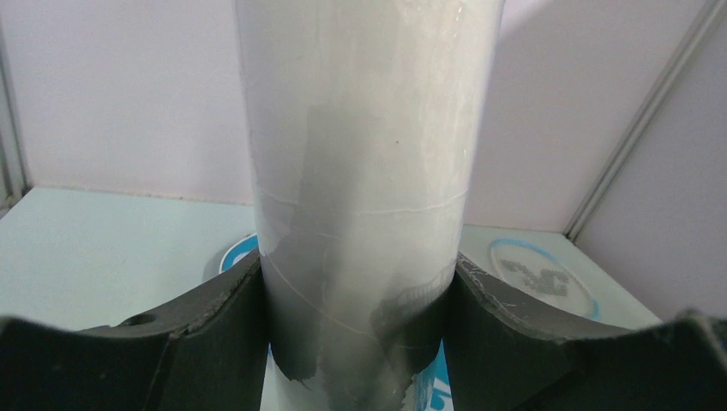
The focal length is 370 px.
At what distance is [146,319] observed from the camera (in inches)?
2.94

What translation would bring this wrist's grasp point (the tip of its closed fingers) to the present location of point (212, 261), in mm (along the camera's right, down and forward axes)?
(-223, 63, 387)

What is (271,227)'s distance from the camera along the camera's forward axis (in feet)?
0.30

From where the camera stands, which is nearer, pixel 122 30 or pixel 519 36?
pixel 122 30

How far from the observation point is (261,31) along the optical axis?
7.2cm

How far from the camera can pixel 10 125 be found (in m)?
0.54

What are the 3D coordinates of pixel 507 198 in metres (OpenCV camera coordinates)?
(0.336, -0.020, 0.873)

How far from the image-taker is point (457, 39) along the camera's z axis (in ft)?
0.23

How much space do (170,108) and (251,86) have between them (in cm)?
59.9

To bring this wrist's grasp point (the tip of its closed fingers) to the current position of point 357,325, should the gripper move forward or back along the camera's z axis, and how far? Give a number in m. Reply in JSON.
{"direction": "back", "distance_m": 0.054}

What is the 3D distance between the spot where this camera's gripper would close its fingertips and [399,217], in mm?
68

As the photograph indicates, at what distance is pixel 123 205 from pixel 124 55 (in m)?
0.23

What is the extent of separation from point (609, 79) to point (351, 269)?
90.9cm

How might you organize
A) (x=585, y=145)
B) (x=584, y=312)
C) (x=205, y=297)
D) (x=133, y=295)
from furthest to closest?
(x=585, y=145), (x=584, y=312), (x=133, y=295), (x=205, y=297)

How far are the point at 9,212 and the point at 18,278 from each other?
150 millimetres

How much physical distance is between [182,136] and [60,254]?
245 mm

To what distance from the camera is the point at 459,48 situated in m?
0.07

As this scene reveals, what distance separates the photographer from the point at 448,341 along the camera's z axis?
125 millimetres

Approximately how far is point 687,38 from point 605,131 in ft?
0.74

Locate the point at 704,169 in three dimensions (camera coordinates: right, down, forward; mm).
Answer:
(680, -76, 734)

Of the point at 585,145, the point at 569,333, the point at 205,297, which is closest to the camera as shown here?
the point at 569,333

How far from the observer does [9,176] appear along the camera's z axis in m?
0.56

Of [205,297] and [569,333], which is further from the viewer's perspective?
[205,297]

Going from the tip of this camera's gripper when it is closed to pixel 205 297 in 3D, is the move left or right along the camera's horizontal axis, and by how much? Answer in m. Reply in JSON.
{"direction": "left", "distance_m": 0.037}

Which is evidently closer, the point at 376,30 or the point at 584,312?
the point at 376,30

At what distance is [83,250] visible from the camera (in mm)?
491

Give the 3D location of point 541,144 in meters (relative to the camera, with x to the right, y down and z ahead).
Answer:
(0.390, -0.139, 0.818)
